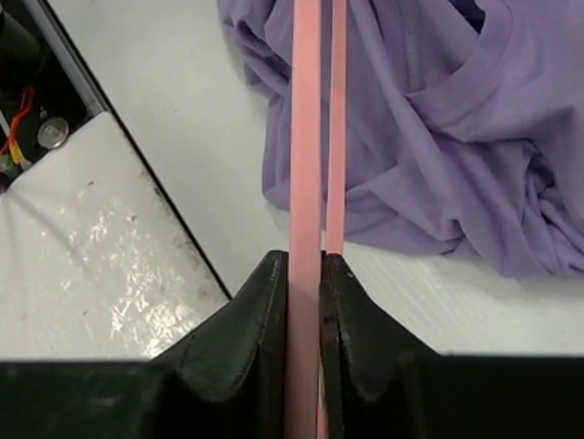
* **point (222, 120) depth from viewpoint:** 47.2 centimeters
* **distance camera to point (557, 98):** 33.8 centimeters
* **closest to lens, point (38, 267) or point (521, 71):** Point (521, 71)
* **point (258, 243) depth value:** 43.2 centimeters
